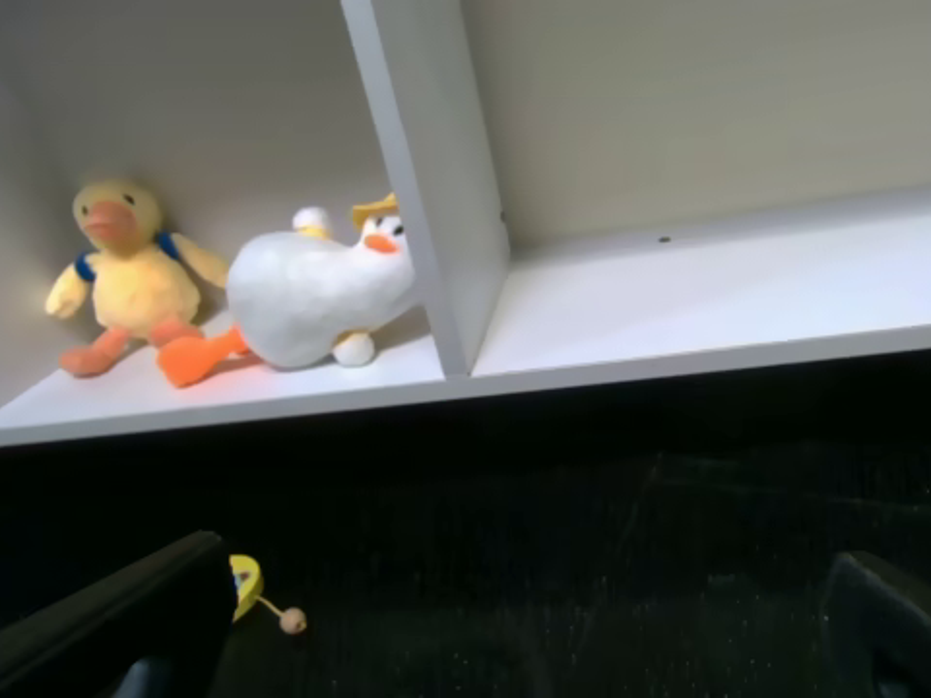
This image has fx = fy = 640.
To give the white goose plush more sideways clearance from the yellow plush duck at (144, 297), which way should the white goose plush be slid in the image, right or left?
Right
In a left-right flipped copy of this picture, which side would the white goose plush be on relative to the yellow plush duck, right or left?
Left
